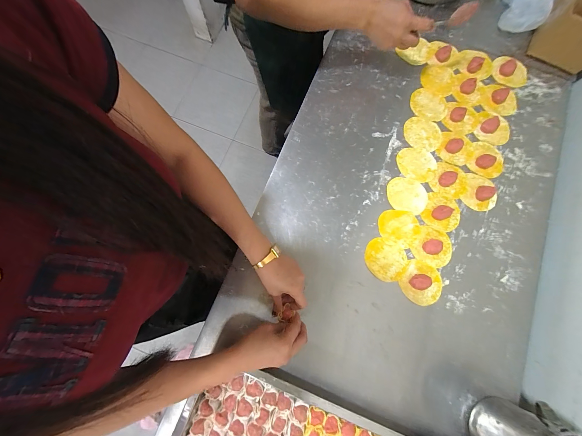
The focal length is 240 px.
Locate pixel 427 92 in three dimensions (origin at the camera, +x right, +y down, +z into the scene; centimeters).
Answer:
(33.0, -30.5, 59.4)

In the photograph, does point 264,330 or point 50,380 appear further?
point 264,330

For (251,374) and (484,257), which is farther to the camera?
(484,257)

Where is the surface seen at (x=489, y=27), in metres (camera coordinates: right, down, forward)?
(0.513, -0.492, 0.632)

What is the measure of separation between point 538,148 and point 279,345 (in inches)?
28.02

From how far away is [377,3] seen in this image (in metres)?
0.445

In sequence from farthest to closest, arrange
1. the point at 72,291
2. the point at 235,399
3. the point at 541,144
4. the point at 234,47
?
the point at 234,47
the point at 541,144
the point at 235,399
the point at 72,291

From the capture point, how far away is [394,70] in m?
0.595

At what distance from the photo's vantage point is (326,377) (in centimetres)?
46.4

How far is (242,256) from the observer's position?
50.0 cm

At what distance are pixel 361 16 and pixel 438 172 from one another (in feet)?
1.163

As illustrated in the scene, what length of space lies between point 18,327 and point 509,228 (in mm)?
740

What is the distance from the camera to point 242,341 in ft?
1.258

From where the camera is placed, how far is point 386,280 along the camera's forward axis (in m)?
0.499

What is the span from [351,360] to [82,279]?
0.453 metres

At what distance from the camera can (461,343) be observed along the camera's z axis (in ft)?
1.564

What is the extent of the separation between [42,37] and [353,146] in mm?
506

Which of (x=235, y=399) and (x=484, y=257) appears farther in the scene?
(x=484, y=257)

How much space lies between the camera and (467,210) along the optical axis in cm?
53.6

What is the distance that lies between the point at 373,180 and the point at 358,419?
44.4 cm

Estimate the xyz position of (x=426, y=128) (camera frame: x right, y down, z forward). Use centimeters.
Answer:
(31.6, -20.7, 56.9)

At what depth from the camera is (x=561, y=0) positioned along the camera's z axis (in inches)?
22.43

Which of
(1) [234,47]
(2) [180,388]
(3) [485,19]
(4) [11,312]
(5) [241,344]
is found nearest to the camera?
(4) [11,312]
